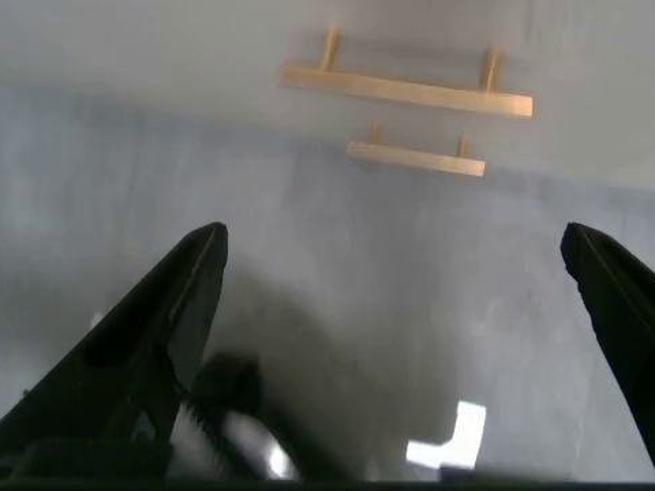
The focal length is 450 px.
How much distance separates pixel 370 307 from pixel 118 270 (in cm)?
42.9

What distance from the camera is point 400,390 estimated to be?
26.63 inches

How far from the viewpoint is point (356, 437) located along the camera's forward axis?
2.302 ft

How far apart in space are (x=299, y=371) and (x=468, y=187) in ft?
1.264

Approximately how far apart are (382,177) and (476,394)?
0.352 m

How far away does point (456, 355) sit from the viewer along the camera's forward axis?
64.8 cm

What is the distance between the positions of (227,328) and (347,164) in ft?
1.061

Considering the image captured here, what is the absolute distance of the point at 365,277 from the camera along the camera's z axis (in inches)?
26.63

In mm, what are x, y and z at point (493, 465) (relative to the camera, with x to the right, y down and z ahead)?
(247, 329, 646)

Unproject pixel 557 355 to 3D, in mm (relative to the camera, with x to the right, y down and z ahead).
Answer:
(331, 158, 617)

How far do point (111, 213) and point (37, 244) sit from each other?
15.8 centimetres

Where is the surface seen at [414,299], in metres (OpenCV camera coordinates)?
(0.130, 0.080, 0.660)

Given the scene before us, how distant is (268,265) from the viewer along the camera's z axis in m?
0.710

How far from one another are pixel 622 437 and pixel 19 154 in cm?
107.3

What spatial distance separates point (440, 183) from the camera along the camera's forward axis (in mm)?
650

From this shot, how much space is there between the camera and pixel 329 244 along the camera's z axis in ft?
2.256

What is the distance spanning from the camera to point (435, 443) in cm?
67.0

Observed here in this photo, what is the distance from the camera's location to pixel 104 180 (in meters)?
0.781
